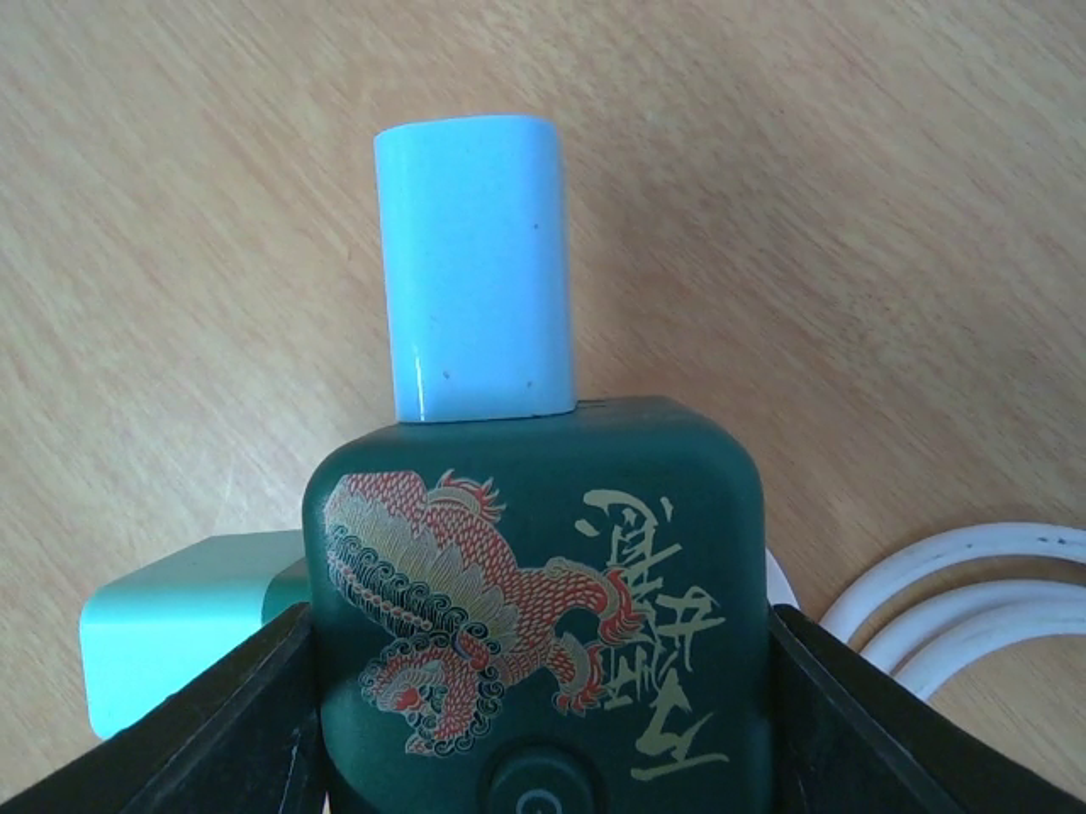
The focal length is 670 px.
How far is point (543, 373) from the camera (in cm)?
9.2
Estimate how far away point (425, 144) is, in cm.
9.0
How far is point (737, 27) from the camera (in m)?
0.157
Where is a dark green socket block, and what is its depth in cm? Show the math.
Location: (540, 611)
Edge pixels: (315, 615), (766, 603)
Size in the image = sqrt((766 - 315)**2 + (615 - 603)**2) = 451 px
Actual size ~ 5.4 cm
Depth = focal length * actual size / size in the image = 670 * 5.4 / 451 = 8.0 cm
